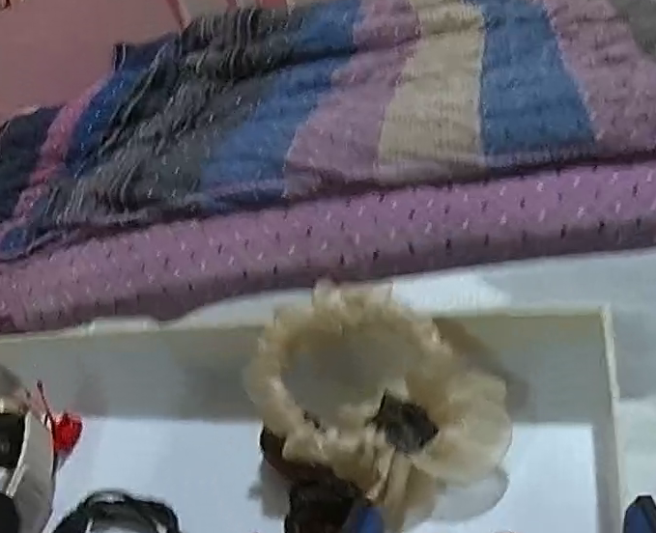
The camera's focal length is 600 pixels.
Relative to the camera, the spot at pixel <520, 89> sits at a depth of 93.8 centimetres.
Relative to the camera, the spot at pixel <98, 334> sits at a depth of 26.8 centimetres.
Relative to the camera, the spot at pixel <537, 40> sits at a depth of 115.6 centimetres.
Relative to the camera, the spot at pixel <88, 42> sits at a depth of 214.0 centimetres.
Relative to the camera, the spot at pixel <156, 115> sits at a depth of 150.2 centimetres.
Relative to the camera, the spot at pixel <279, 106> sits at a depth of 121.6 centimetres.
